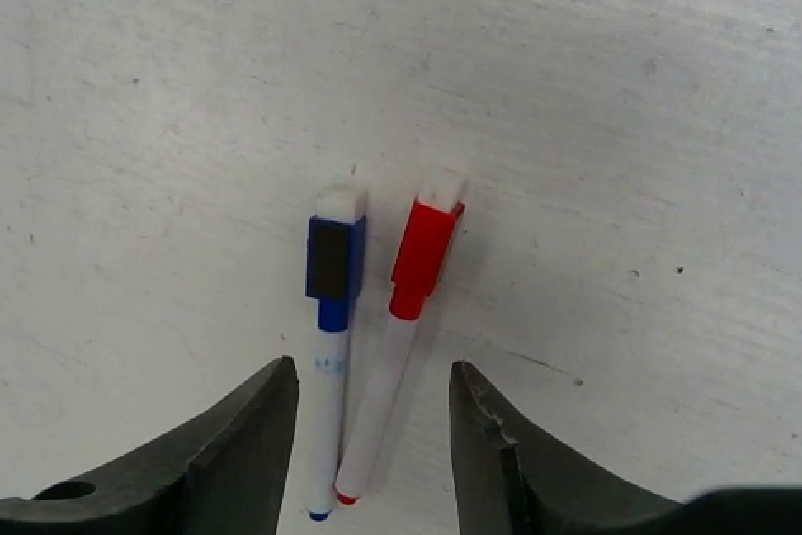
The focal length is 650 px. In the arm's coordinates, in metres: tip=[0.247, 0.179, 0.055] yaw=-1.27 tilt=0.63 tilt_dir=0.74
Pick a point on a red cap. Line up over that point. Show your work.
Red cap: at (428, 228)
Where the gripper would land: (418, 319)
Error right in the picture ≈ 0.005 m
Error up in the picture ≈ 0.029 m
Picture right, in the arm's axes = (cos(yaw), sin(yaw)) = (cos(-1.27), sin(-1.27)) = (0.296, -0.955)
Picture up, in the arm's axes = (-sin(yaw), cos(yaw)) = (0.955, 0.296)
Move = error right × picture right + error up × picture up = 0.005 × (0.296, -0.955) + 0.029 × (0.955, 0.296) = (0.029, 0.004) m
New position = tip + move = (0.247, 0.179) + (0.029, 0.004) = (0.276, 0.183) m
Length of the move = √(0.029² + 0.004²) = 0.029 m
Already lined up (within 0.02 m)? 0.029 ≥ 0.02, so no
